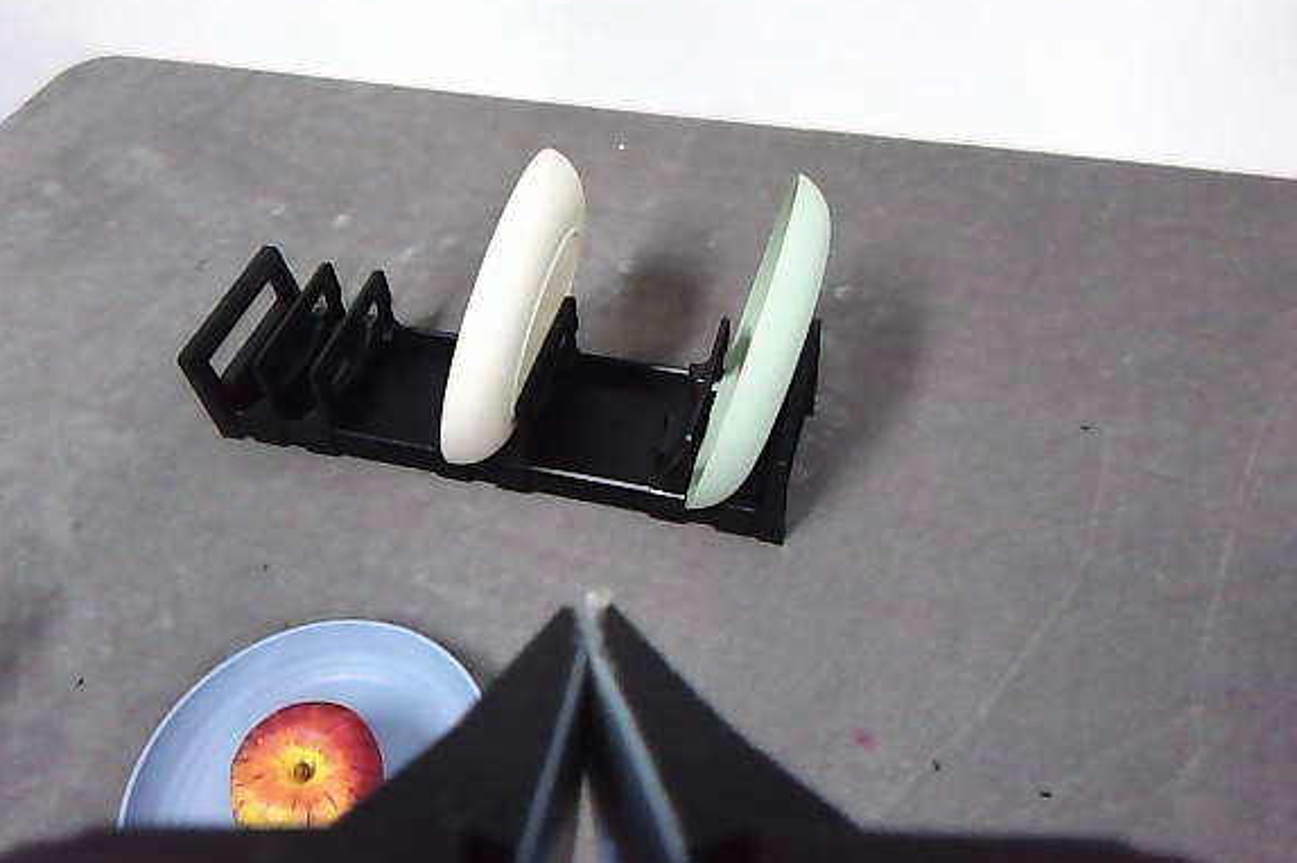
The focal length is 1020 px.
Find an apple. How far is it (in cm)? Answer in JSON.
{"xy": [310, 766], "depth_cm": 50.5}
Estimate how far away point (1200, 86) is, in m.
0.740
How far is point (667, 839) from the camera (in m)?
0.079
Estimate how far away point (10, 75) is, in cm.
113.2
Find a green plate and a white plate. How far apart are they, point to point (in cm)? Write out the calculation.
Green plate: pixel (760, 349), depth ≈ 48.9 cm
White plate: pixel (511, 340), depth ≈ 53.7 cm
Difference across the image ≈ 12.4 cm
Depth difference = 53.7 − 48.9 = 4.8 cm
Straight-line distance = √(difference across the image² + depth difference²) = √(12.4² + 4.8²) = 13.3 cm
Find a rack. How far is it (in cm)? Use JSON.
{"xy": [597, 441], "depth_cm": 67.0}
